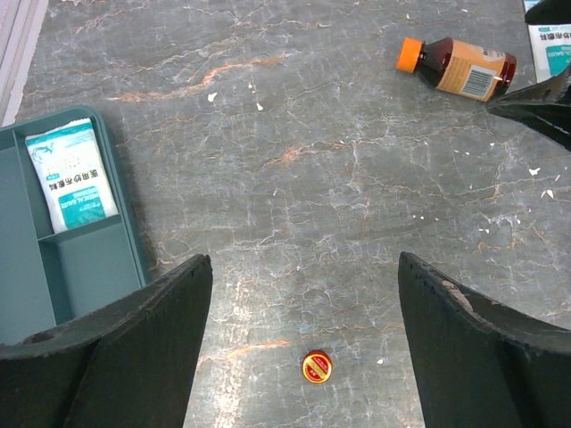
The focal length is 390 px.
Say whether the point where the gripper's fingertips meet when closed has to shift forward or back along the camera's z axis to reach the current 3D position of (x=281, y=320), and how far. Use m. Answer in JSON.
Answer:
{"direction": "forward", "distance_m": 0.187}

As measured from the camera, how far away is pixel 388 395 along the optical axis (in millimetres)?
321

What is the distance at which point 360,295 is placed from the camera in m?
0.337

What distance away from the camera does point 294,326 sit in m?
0.335

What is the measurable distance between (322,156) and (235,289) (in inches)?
5.70

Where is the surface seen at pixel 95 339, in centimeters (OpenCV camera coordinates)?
(-3.6, 2.4, 7.5)

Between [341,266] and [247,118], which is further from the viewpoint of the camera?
[247,118]

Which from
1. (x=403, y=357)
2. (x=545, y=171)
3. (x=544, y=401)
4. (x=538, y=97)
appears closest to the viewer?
(x=544, y=401)

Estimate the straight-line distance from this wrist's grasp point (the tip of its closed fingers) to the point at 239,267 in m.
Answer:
0.205

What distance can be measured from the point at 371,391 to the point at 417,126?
0.245 meters

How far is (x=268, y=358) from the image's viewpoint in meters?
0.331

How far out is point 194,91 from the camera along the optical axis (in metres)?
0.380

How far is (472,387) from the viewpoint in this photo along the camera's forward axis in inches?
3.12

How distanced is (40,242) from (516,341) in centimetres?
36.8

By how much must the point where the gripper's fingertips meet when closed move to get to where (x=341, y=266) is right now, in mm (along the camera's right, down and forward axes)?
(43, 28, 193)

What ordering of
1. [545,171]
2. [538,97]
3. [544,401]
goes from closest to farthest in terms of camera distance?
[544,401]
[538,97]
[545,171]

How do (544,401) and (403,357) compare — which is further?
(403,357)

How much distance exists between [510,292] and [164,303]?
0.330m

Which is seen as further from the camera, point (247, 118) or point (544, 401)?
point (247, 118)

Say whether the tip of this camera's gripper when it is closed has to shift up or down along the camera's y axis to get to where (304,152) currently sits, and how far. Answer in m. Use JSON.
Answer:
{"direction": "up", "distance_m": 0.076}

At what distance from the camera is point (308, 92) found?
374mm

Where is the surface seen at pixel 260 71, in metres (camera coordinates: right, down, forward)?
(-0.023, -0.139, 0.380)

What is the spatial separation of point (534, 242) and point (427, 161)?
0.122 m

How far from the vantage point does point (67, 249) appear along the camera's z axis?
0.355m

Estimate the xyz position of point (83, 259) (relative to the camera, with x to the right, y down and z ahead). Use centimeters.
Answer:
(-17.9, 4.0, 35.3)

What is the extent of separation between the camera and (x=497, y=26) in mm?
377

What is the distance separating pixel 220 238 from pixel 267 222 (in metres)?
0.044
